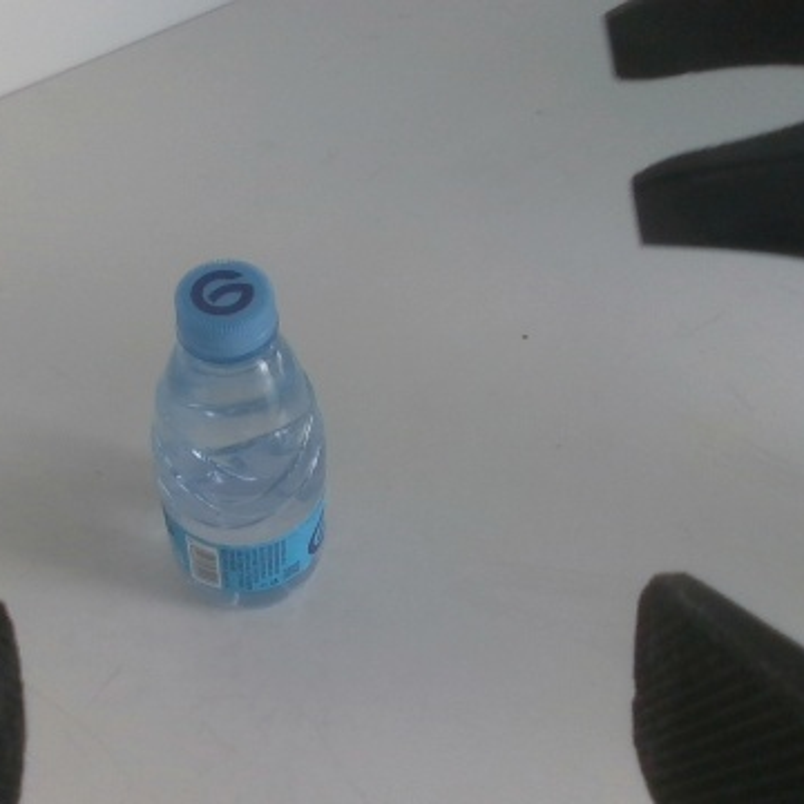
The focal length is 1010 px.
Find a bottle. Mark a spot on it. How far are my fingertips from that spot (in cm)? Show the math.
Where the fingertips would meet: at (348, 649), depth ≈ 11.9 cm
Bottle: at (240, 447), depth ≈ 33.8 cm
Forward = object depth - fingertip depth = 33.8 - 11.9 = 21.9 cm
Right of the fingertips ≈ -3.0 cm
Down from the fingertips ≈ -1.5 cm
Distance = sqrt(forward^2 + right^2 + down^2) = sqrt(21.9^2 + (-3.0)^2 + (-1.5)^2) = 22.2 cm
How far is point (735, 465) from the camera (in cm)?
46.8
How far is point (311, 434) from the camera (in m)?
0.369
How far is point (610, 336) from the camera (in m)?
0.519
